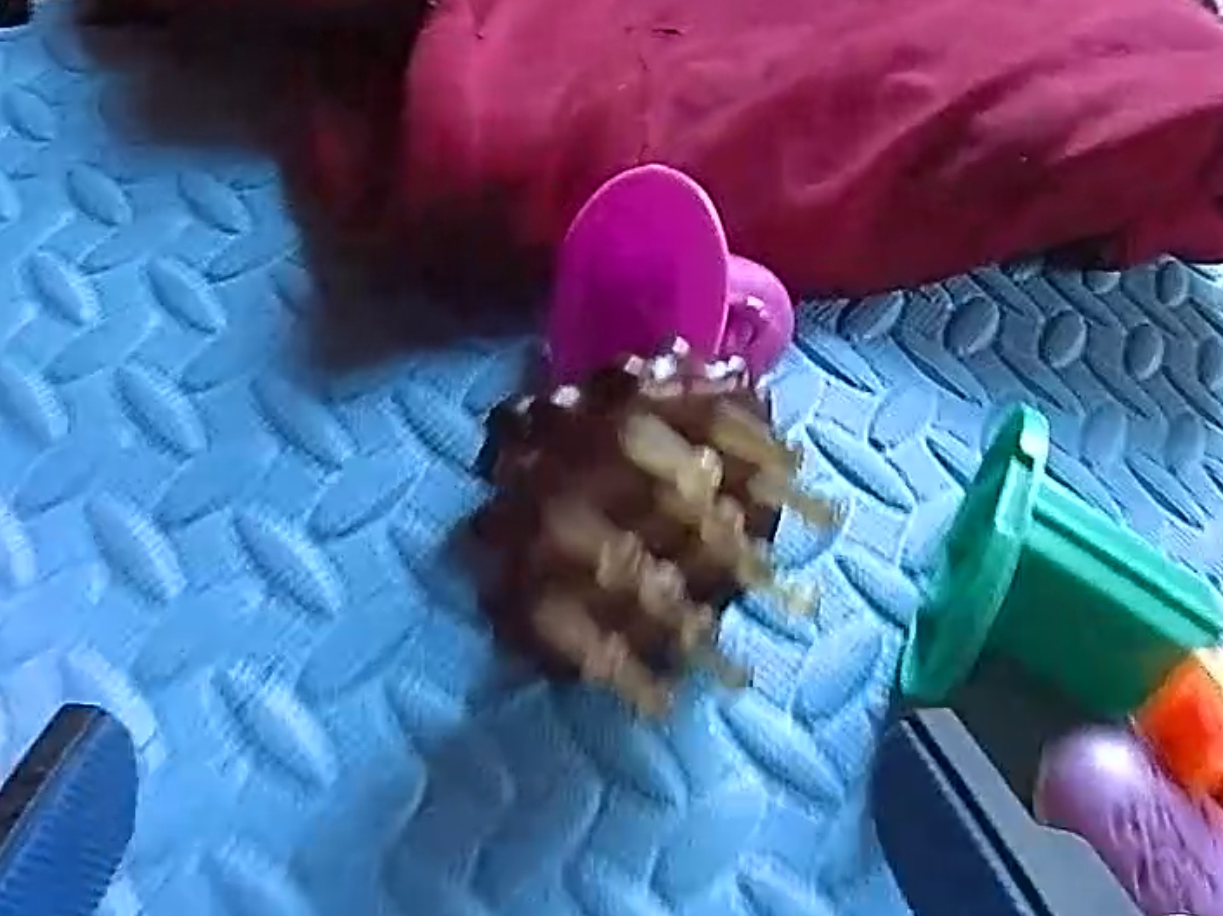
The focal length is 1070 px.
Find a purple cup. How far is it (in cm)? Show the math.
Pixel: (647, 269)
Opposite edges: (552, 279), (759, 266)
Apparent span = sqrt((759 - 552)**2 + (279 - 266)**2) = 207 px
Physical span ~ 4.6 cm
Depth = focal length * physical span / apparent span = 1070 * 4.6 / 207 = 23.8 cm
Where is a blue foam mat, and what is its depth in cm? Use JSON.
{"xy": [337, 425], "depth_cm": 22.9}
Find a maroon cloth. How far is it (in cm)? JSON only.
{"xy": [821, 96], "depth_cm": 26.9}
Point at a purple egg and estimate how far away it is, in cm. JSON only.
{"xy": [1185, 842], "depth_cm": 15.6}
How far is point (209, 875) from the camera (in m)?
0.17
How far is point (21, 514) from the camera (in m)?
0.21
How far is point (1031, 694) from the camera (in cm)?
20.3
